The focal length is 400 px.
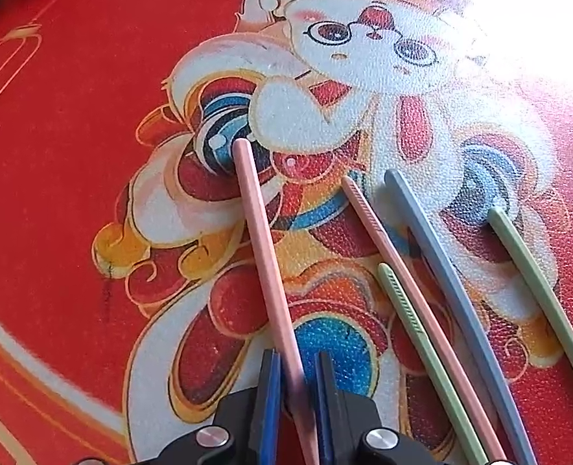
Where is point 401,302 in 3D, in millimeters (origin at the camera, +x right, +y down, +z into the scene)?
(41, 24, 135)

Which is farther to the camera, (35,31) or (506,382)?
(35,31)

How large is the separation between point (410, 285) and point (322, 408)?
0.065 m

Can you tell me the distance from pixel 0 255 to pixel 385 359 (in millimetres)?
169

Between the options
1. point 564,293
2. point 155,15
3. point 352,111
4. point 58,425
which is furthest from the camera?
point 155,15

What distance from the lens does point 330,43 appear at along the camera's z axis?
0.713ft

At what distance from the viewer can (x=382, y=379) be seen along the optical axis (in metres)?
0.126

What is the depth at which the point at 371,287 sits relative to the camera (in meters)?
0.143

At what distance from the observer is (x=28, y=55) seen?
22.5cm

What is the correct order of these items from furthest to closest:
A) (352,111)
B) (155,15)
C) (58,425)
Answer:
1. (155,15)
2. (352,111)
3. (58,425)

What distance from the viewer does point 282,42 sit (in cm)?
21.7

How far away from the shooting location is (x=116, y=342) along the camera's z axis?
0.131m

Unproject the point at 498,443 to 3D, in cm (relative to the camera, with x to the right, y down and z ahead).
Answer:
(7.4, 7.2, 11.0)

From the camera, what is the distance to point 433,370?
12.3 centimetres

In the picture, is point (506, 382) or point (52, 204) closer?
point (506, 382)

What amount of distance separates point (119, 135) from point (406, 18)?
0.200 metres

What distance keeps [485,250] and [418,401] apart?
2.73 inches

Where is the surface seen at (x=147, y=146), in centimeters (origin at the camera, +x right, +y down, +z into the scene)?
(-6.5, -4.1, 17.6)

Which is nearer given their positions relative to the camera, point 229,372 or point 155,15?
point 229,372

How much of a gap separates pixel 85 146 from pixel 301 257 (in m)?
0.121

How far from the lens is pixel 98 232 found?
15.3 cm

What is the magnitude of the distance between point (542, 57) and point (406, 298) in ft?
0.772

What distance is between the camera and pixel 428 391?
12.4cm
